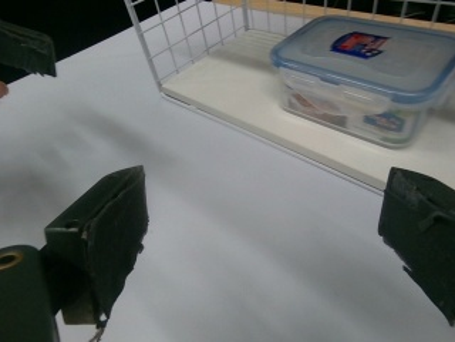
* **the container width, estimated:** 0.118 m.
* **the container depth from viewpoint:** 0.202 m.
